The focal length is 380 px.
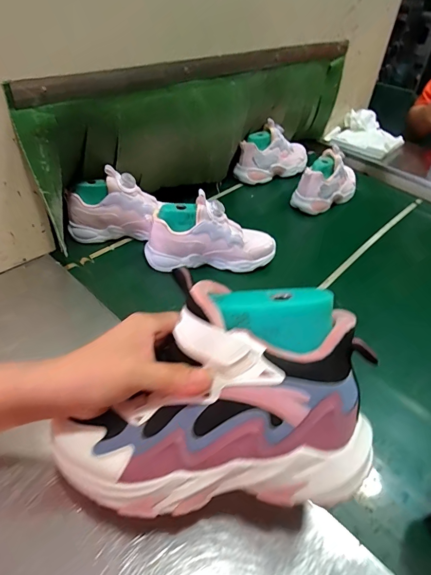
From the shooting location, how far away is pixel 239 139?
0.799m

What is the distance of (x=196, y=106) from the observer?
65.5 centimetres

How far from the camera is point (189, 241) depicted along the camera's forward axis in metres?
0.597

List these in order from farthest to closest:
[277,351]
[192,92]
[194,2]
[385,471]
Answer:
[194,2], [192,92], [385,471], [277,351]

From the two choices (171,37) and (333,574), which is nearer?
(333,574)

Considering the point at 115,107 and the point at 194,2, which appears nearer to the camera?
the point at 115,107

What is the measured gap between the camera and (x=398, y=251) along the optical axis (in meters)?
0.996

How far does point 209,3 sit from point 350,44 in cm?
35.3

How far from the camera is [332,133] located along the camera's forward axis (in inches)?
41.07

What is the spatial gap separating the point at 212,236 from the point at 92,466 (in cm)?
38.8

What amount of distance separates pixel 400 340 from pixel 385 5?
2.702 ft

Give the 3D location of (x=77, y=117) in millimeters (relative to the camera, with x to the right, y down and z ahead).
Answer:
(-191, -235, 527)

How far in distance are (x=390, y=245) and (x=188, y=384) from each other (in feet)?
2.895

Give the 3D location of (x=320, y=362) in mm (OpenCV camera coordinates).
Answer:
(74, 53, 267)

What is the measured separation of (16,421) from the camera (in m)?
0.297

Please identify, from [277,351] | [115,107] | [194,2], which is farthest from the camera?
[194,2]

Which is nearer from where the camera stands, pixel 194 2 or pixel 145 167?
pixel 145 167

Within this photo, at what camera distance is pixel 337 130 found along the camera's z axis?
3.439 ft

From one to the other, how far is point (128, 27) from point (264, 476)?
93.4 centimetres

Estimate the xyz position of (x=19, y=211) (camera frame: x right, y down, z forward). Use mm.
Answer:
(-272, -105, 526)

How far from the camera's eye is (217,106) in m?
0.694

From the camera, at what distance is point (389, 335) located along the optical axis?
103.5cm

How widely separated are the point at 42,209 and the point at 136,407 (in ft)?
1.225
